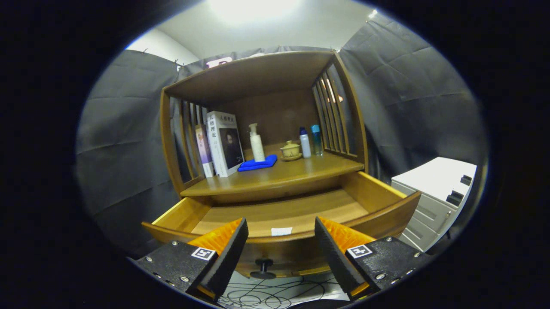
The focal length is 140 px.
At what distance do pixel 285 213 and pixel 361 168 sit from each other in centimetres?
25.1

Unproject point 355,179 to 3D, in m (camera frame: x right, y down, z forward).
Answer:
(0.207, 0.059, 0.339)

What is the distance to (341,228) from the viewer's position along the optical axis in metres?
0.105

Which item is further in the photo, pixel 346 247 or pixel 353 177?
pixel 353 177

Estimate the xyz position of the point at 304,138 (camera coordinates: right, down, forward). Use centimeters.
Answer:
(10.0, -9.6, 53.7)

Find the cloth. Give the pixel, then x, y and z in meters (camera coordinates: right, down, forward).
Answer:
(257, 165), at (-0.081, 0.025, 0.524)

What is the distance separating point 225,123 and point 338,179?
483 mm

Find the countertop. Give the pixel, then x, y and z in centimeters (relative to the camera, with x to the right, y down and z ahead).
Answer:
(296, 171), at (5.0, 3.8, 39.3)

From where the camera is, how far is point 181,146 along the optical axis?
2.829 feet

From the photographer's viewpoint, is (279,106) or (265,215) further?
(279,106)

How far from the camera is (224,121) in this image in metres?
0.503

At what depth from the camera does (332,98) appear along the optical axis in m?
0.418

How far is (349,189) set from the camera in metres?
0.379

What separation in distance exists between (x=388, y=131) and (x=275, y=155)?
946mm

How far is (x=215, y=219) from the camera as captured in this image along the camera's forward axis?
378 mm

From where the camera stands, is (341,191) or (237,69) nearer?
(237,69)

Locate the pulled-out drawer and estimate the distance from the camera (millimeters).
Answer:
[386,217], 136 millimeters

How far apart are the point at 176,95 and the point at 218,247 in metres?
0.545

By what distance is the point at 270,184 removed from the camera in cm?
32.8

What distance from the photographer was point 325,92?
45.8 centimetres
